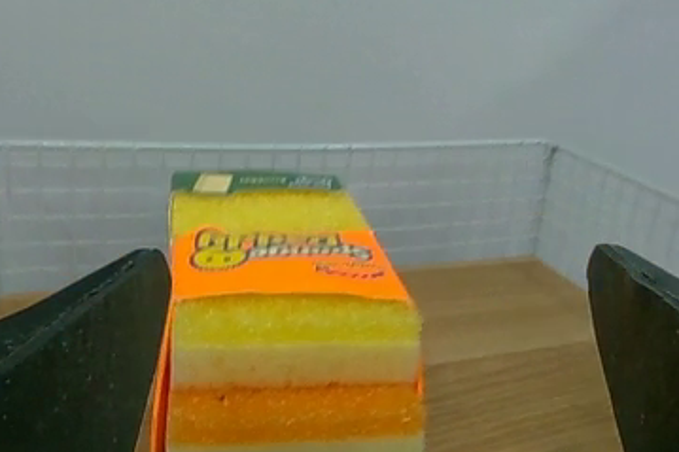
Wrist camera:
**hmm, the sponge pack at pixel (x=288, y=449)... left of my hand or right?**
left

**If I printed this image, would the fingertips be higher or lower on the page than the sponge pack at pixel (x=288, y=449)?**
higher

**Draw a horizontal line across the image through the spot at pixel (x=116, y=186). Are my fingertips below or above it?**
below

